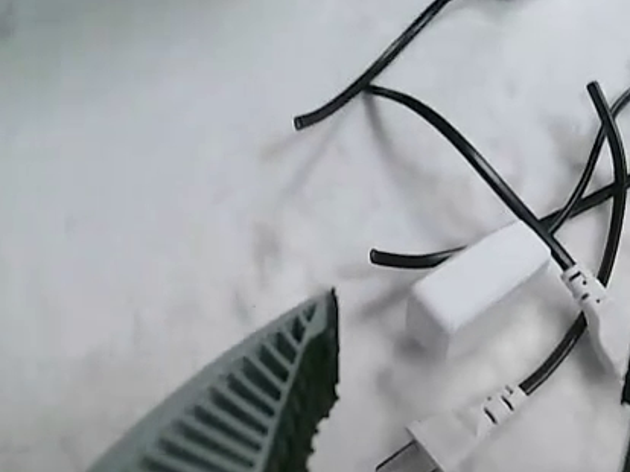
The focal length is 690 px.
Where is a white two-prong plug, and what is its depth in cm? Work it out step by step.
Pixel: (446, 437)
Edge pixels: (425, 417), (472, 455)
Span in the image = √((472 - 425)² + (455 - 417)²) = 60 px
Actual span ≈ 1.7 cm
Distance from the camera = focal length · actual span / span in the image = 690 · 1.7 / 60 = 19.6 cm
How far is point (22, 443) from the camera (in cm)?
22.2
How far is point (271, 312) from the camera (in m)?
0.232
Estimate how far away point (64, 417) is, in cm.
22.4
